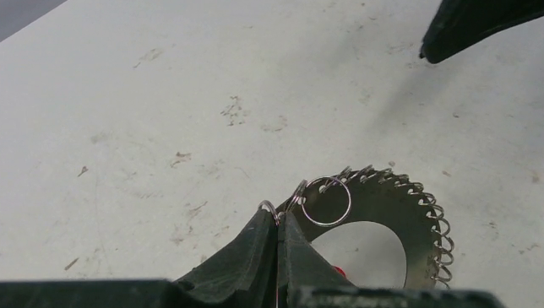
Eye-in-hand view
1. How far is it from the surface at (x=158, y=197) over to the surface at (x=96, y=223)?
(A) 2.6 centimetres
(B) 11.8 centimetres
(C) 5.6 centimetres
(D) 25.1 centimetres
(C) 5.6 centimetres
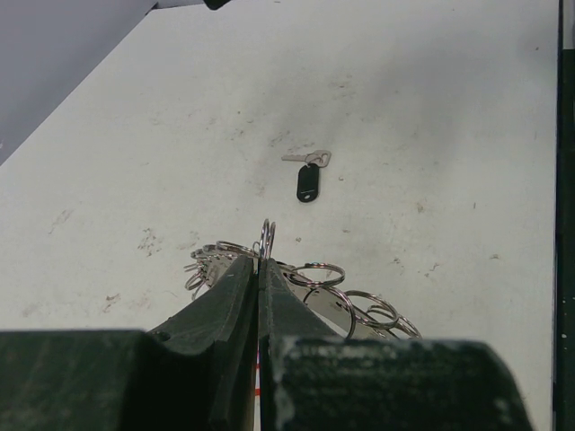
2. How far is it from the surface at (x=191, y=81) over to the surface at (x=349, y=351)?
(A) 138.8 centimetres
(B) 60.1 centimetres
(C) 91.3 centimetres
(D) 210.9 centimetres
(B) 60.1 centimetres
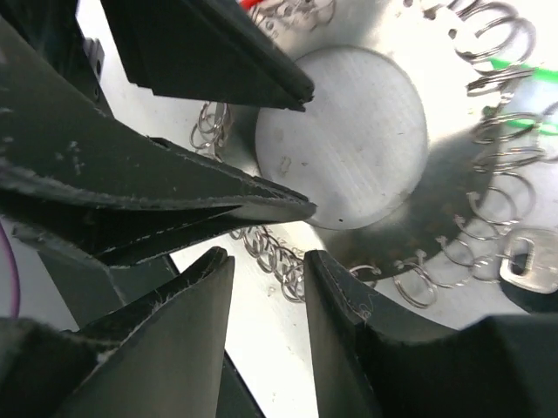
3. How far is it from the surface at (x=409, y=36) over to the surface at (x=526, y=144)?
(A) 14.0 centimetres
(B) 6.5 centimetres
(B) 6.5 centimetres
